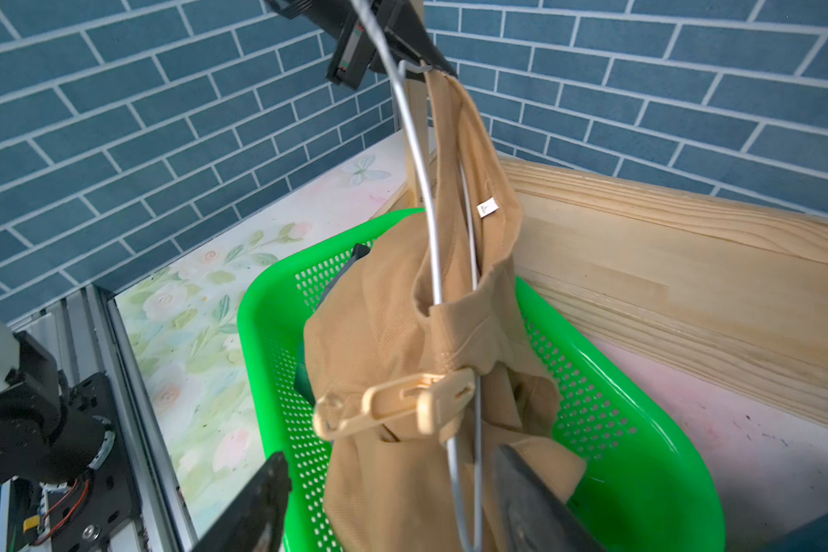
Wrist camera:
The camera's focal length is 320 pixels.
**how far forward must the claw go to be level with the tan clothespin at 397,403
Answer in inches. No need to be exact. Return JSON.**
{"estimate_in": 1}

